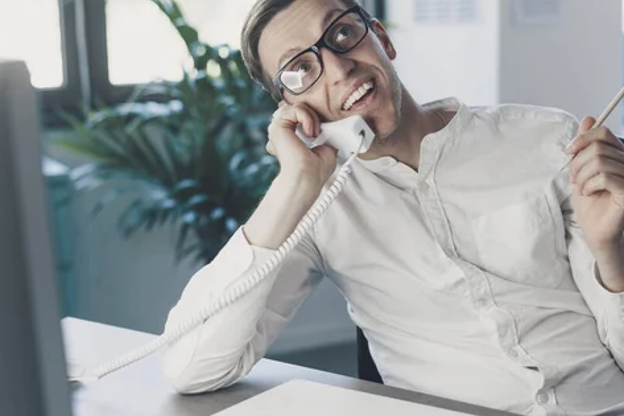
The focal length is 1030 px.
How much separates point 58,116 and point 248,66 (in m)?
1.82

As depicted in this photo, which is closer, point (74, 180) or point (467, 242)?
point (467, 242)

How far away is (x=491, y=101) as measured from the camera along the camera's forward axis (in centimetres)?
329

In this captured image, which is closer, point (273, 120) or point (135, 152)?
point (273, 120)

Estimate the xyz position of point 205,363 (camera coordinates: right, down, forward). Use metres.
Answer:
(-0.14, 0.20, 1.36)

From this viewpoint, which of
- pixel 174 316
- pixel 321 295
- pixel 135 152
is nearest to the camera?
pixel 174 316

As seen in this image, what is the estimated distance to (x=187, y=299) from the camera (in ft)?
4.76

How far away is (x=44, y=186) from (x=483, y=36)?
110 inches

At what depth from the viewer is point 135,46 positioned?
3.47 m

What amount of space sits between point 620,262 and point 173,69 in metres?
2.36

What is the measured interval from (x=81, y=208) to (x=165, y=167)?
19.0 inches

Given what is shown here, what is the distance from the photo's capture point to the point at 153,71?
3.51 meters

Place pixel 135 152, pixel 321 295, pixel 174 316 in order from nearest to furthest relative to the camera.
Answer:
pixel 174 316, pixel 135 152, pixel 321 295

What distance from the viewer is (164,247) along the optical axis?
3.55 meters

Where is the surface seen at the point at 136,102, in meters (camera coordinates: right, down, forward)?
(-0.59, -0.36, 3.47)

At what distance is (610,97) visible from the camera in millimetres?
3490

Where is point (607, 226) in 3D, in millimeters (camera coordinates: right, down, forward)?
(401, 25, 1384)

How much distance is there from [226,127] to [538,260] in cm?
171

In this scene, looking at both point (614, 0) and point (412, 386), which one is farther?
point (614, 0)

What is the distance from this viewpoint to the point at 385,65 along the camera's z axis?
159cm

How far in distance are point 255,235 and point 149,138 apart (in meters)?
1.85

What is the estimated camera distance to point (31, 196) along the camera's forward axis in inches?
26.1

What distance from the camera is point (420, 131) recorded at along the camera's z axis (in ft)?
5.34
